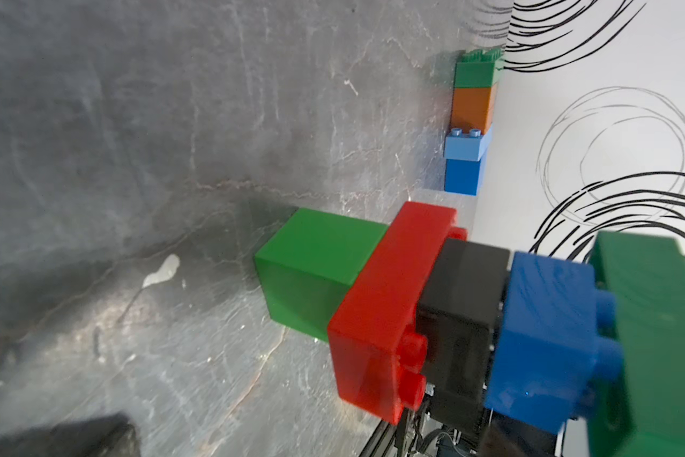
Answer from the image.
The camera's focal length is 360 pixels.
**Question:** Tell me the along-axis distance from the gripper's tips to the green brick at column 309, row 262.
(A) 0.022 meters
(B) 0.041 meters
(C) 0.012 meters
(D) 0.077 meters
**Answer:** (B)

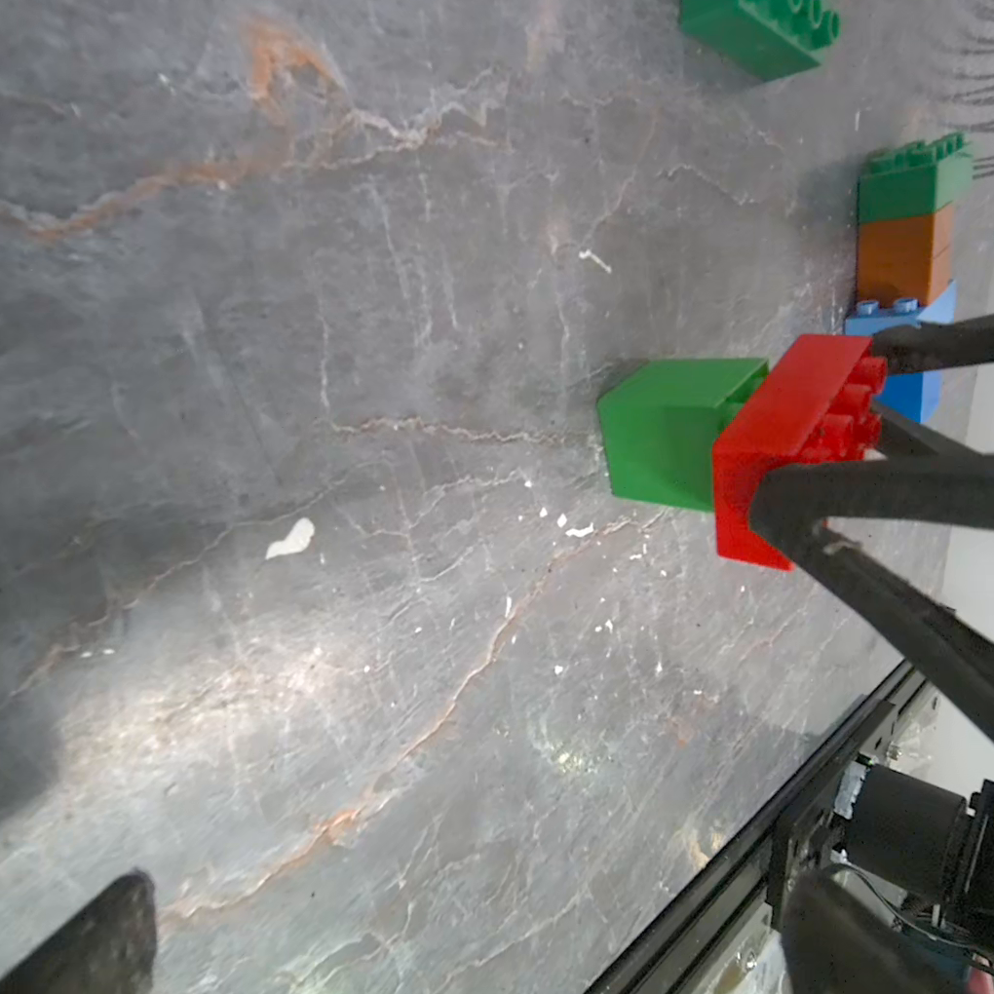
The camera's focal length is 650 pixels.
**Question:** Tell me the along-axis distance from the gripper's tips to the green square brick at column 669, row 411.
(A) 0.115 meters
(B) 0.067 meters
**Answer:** (A)

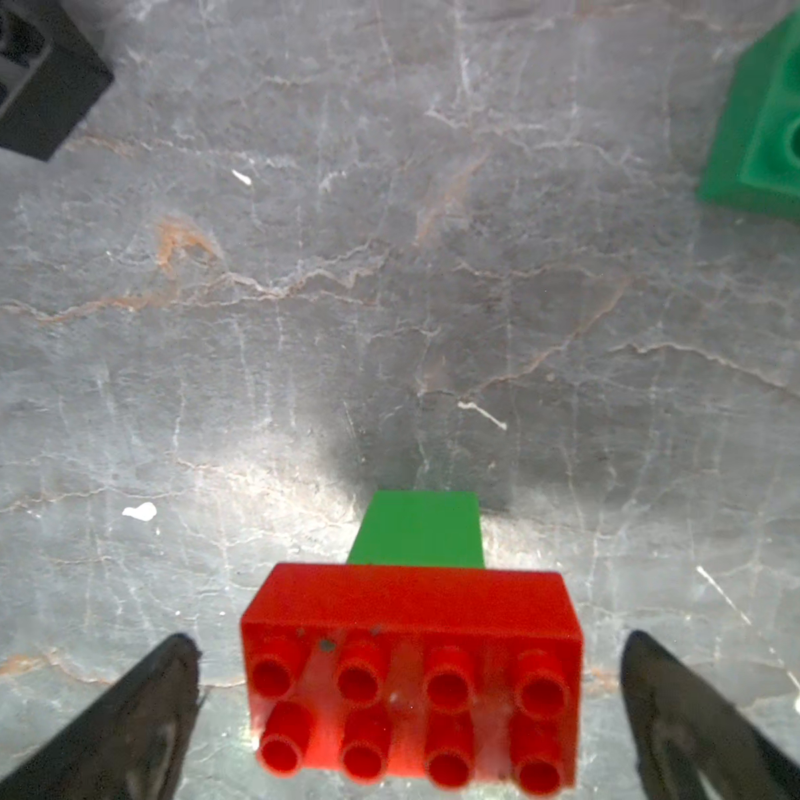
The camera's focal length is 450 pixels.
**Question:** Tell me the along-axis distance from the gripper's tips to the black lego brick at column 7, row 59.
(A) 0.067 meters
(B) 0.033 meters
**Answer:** (A)

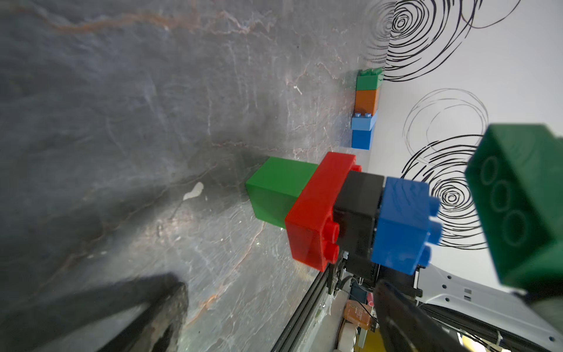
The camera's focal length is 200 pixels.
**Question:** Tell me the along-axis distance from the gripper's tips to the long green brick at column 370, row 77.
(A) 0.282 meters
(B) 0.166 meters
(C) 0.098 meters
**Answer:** (A)

